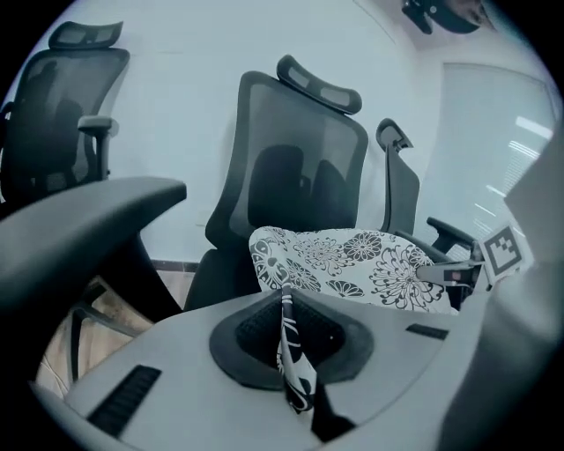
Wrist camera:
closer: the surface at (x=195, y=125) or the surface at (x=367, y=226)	surface at (x=195, y=125)
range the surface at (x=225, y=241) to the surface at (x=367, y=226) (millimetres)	1101
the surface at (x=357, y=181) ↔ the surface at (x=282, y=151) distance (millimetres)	304
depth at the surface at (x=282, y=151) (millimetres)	341
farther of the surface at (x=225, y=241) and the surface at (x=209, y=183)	surface at (x=209, y=183)
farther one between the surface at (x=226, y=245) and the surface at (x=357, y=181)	surface at (x=357, y=181)
